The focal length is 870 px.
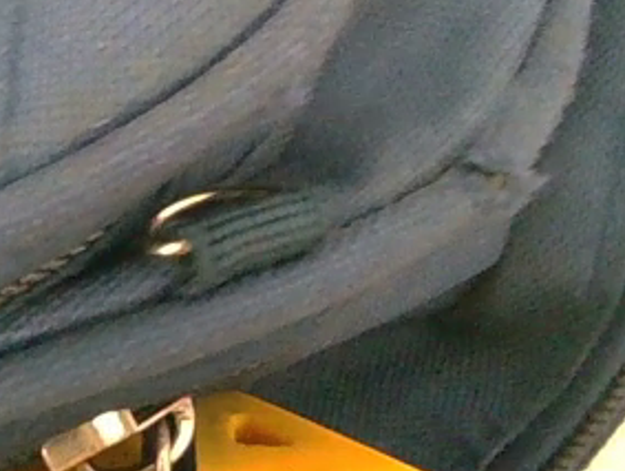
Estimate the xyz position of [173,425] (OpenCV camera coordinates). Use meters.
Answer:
(-0.013, 0.017, 0.079)

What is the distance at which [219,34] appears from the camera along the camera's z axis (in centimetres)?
7.1

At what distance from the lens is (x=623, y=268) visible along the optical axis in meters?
0.125

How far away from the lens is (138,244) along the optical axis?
0.070 meters

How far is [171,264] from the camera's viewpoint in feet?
0.228

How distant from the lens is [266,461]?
79 mm

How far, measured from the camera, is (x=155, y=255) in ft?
0.228

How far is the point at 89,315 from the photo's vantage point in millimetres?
67

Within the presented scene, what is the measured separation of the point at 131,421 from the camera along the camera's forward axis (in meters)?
0.073

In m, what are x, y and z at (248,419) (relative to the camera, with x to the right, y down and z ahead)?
(-0.006, 0.018, 0.087)

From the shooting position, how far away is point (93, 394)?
0.066 meters

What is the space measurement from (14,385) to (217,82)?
0.029 m

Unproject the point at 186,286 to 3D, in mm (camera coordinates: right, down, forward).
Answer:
(-10, 4, 70)
